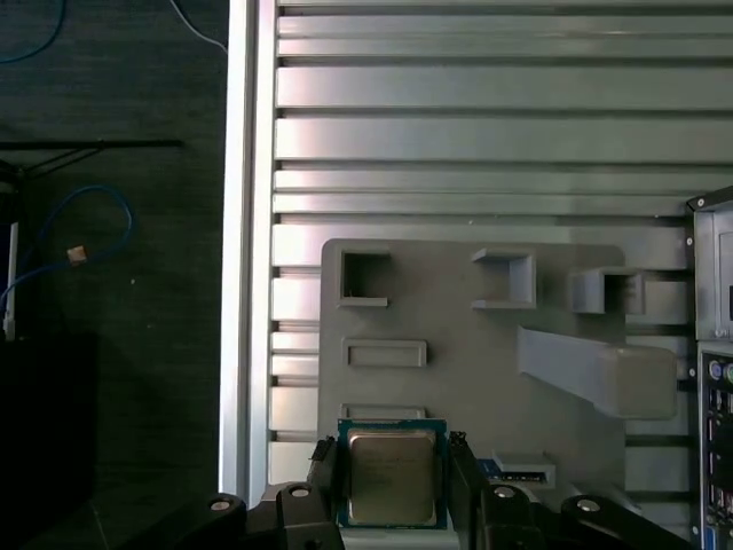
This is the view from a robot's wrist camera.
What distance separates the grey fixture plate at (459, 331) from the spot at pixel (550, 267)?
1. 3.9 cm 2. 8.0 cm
2.

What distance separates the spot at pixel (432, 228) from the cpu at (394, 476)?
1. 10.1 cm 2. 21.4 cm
2.

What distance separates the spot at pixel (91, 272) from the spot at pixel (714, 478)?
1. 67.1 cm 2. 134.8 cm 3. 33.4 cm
2.

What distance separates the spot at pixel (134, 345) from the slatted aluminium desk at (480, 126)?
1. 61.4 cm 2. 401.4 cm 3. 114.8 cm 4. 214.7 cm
3.

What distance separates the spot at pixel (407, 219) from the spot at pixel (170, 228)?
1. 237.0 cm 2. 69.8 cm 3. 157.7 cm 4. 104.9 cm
4.

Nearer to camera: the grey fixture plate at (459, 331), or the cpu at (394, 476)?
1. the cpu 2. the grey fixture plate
1.

